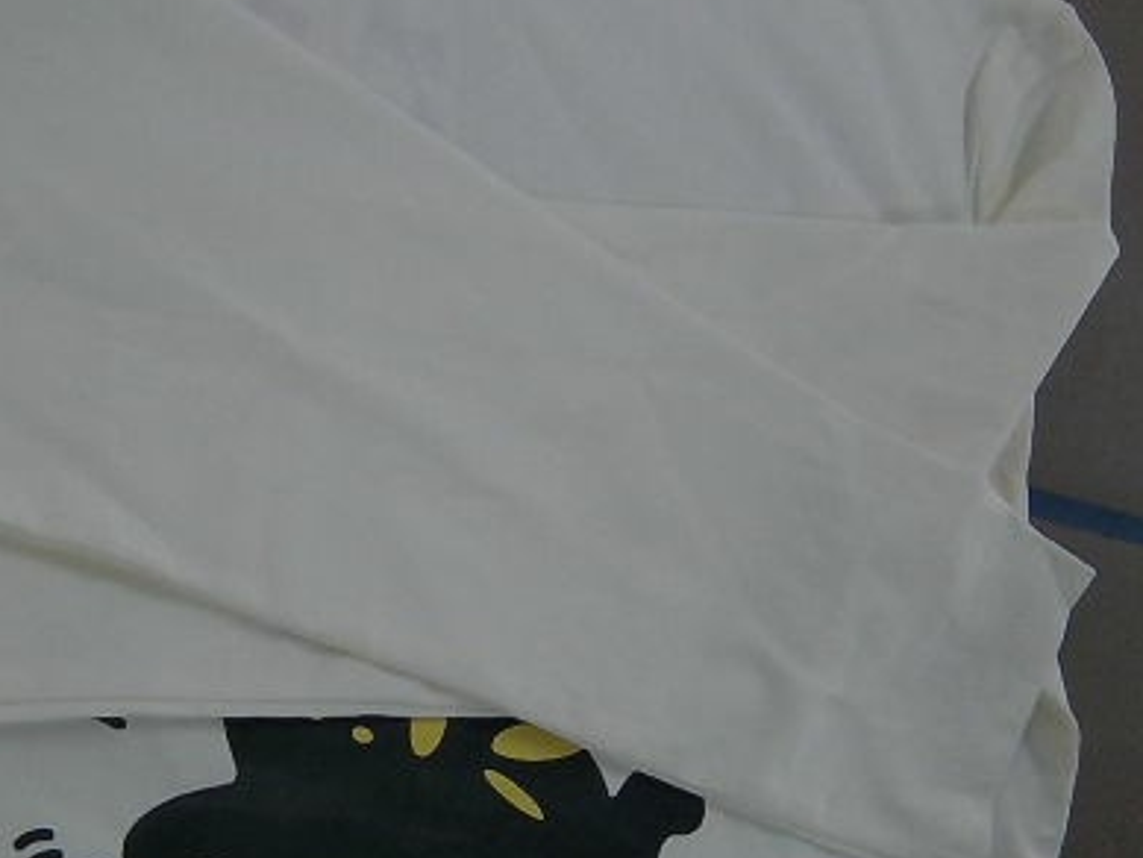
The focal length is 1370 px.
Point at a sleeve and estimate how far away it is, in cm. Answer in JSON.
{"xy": [27, 242], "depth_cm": 31.4}
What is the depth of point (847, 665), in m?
0.416
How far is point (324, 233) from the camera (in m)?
0.349
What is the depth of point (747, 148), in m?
0.417
